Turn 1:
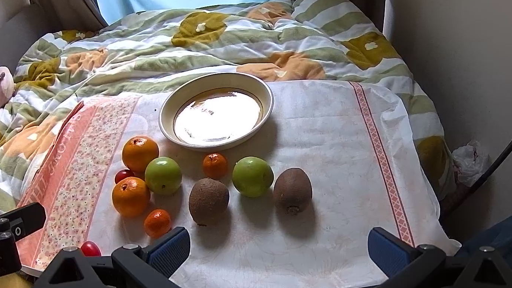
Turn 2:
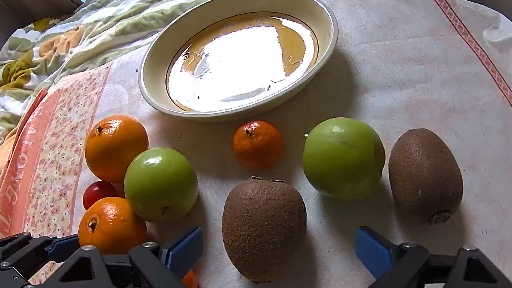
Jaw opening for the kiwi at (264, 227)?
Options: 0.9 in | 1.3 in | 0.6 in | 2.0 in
2.0 in
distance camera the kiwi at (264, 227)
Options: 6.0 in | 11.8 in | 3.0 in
6.0 in
